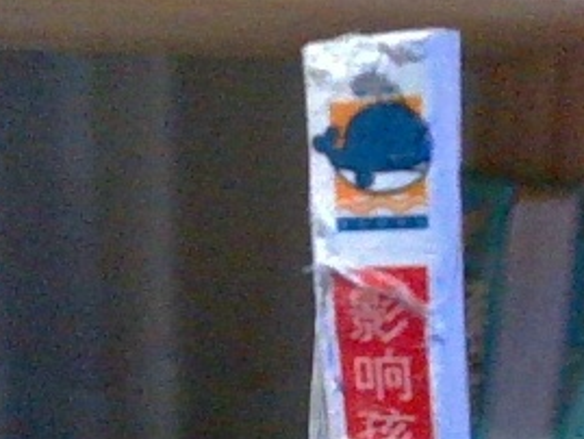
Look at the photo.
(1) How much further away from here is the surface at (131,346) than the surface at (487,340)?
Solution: 9.8 in
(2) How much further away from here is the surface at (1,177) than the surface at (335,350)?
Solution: 23.1 in
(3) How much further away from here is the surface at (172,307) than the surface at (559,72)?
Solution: 8.3 in
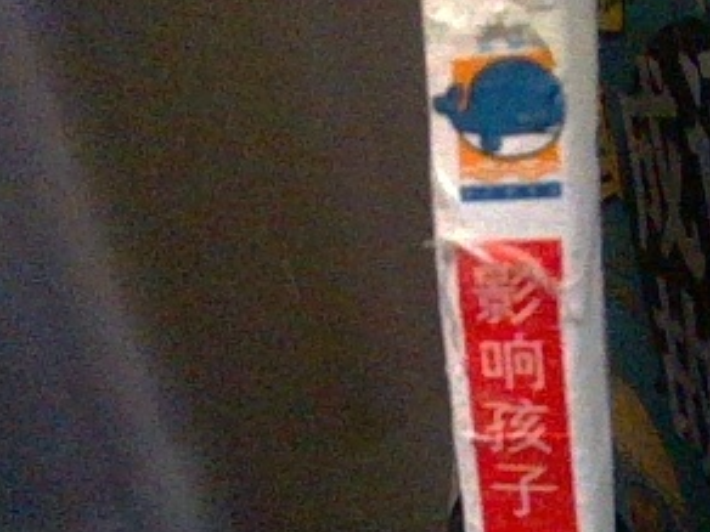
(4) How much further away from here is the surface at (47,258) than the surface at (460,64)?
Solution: 13.7 in
